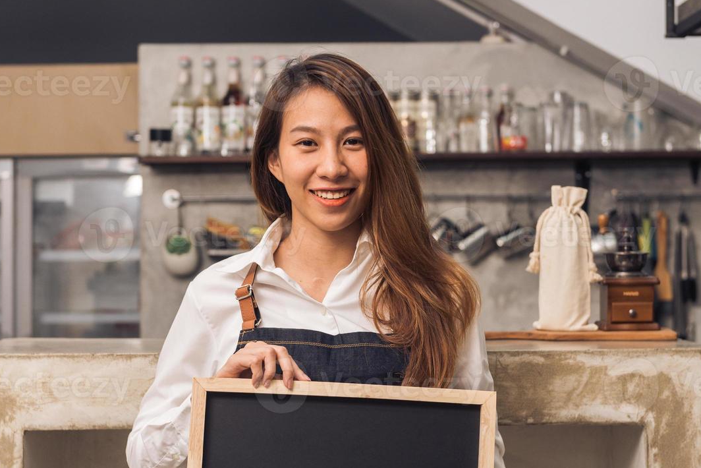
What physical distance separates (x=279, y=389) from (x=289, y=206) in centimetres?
37

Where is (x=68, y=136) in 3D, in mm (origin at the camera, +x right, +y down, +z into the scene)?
(-1310, -455, 3942)

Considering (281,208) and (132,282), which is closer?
(281,208)

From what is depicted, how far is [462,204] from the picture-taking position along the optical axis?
3.91 m

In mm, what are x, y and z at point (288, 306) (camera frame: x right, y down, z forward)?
(-97, 113, 1330)

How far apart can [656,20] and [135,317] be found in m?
2.64

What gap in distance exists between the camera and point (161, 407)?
4.25 ft

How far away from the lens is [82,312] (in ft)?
13.6

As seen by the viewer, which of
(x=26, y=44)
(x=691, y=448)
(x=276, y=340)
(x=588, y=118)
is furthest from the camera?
(x=26, y=44)

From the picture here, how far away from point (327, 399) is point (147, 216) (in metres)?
2.81

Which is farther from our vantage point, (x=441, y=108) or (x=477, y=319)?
(x=441, y=108)

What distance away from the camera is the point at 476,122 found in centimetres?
382

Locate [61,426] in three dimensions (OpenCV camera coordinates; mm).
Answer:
(-551, 367, 1602)

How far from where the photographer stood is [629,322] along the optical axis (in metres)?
1.85

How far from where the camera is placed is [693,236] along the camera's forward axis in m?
3.95

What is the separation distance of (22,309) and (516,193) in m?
2.37

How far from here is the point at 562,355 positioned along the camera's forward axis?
5.38ft

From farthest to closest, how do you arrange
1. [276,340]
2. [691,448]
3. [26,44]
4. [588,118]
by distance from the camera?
[26,44] → [588,118] → [691,448] → [276,340]

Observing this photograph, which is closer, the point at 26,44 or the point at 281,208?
the point at 281,208

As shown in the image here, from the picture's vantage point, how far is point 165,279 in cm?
385

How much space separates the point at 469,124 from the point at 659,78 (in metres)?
0.84

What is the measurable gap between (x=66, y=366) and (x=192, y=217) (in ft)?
7.59

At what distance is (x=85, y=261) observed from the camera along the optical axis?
413cm
